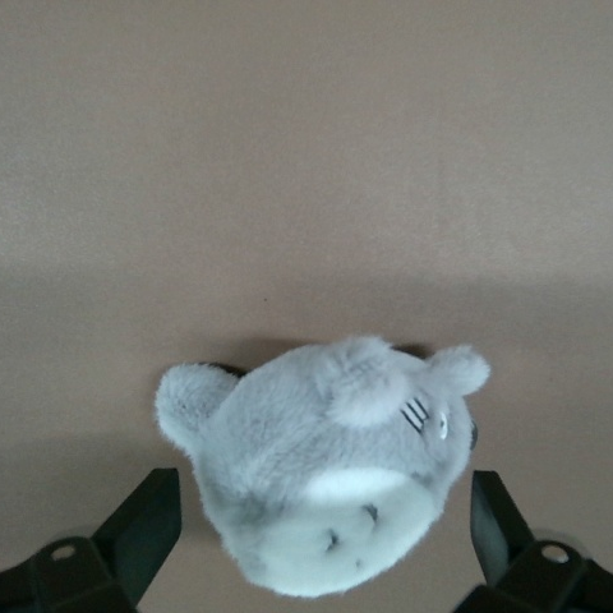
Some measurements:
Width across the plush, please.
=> 8.6 centimetres.
